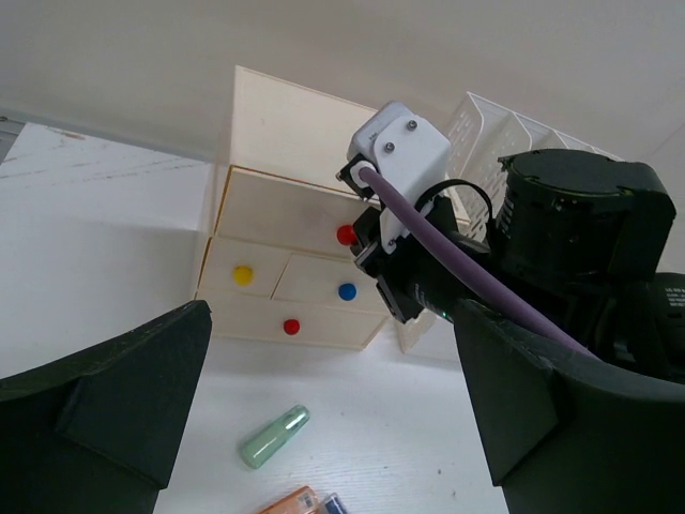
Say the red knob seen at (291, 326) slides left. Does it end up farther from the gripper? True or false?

true

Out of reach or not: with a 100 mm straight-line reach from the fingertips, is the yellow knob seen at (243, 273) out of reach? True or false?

true

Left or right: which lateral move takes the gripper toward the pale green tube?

left

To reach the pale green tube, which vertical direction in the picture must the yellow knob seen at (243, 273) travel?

down

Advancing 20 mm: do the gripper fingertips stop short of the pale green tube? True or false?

true

